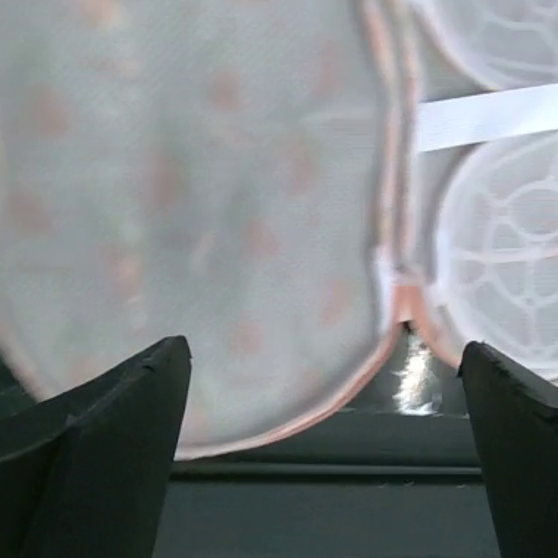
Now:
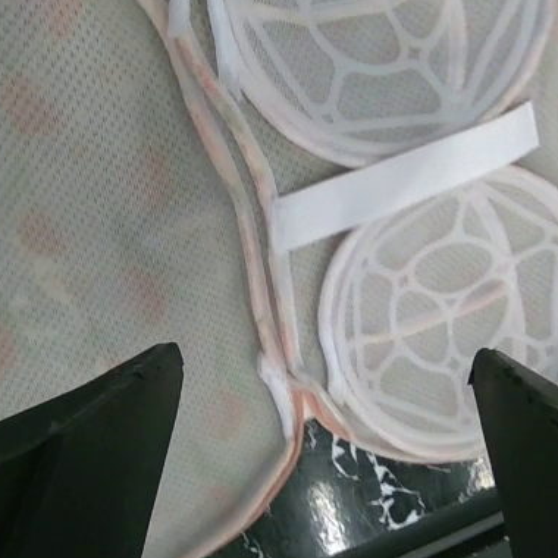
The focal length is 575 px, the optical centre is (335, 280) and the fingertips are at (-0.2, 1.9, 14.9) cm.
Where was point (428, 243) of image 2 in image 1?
[526, 182]
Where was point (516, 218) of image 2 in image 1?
out of view
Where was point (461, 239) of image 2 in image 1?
[552, 187]
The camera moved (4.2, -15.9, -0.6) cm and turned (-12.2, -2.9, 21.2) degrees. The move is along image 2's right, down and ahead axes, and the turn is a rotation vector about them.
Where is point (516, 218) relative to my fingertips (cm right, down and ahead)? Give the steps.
In image 1: out of view, so can't triangulate
Depth by eye ≈ 28.9 cm
Right of the camera = (x - centre x) · depth / focal length = (516 - 335) · 28.9 / 575 = 9.1 cm
Down from the camera = (y - centre y) · depth / focal length = (218 - 280) · 28.9 / 575 = -3.1 cm
Offset = (right, down, depth) - fingertips = (9.1, -3.1, 28.9) - (-0.2, 1.9, 14.9) = (9.3, -5.0, 14.0) cm
Between the fingers? no
